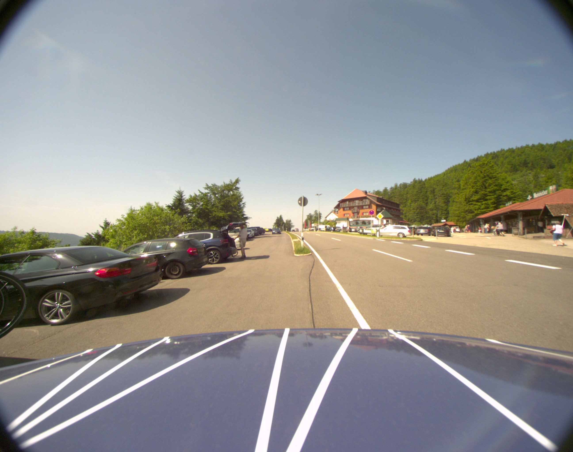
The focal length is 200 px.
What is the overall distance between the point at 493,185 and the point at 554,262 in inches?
2607

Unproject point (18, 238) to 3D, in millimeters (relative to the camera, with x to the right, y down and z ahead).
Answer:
(-19688, 788, 14731)

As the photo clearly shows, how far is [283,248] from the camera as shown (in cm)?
1620

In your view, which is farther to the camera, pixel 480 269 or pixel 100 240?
pixel 100 240

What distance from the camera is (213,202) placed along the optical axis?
29.4 m

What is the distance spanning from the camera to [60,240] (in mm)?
26232

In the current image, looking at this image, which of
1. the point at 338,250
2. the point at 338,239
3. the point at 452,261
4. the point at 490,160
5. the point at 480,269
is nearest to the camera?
the point at 480,269

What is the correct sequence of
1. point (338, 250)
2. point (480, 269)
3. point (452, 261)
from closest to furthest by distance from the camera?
point (480, 269)
point (452, 261)
point (338, 250)

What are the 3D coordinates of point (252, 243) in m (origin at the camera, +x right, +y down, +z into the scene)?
(-3.99, 1.76, 22.86)

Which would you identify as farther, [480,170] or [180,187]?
[480,170]

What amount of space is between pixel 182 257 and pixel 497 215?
4539 centimetres

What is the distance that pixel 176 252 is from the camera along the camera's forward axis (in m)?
6.95

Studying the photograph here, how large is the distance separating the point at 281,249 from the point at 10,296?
13835mm

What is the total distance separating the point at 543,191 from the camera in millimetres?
30457

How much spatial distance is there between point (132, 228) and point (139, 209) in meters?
2.38

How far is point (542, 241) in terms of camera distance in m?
17.6

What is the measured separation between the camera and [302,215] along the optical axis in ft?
39.6

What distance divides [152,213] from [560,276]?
3004 cm

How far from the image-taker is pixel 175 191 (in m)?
28.2

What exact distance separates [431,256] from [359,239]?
1152cm

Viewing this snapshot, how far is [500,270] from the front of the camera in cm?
651

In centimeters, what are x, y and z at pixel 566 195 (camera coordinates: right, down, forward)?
(3376, -392, 2439)

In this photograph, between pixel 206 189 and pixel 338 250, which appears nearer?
pixel 338 250
